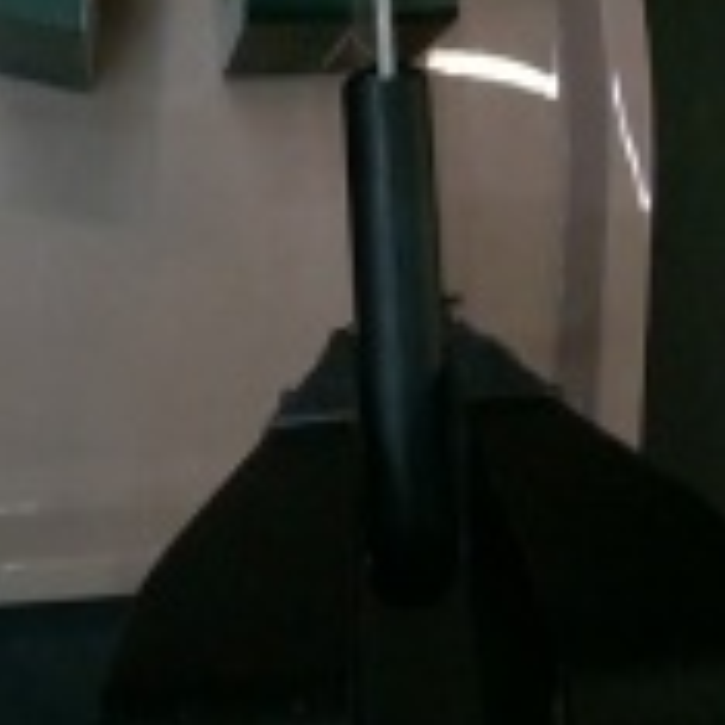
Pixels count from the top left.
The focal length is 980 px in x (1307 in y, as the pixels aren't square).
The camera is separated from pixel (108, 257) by 19.3 centimeters.
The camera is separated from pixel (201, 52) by 19.6 centimeters.
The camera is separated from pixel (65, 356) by 19.1 centimeters.
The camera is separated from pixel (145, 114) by 19.4 centimeters.
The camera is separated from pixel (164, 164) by 19.5 centimeters.
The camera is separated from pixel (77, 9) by 15.6 centimeters.
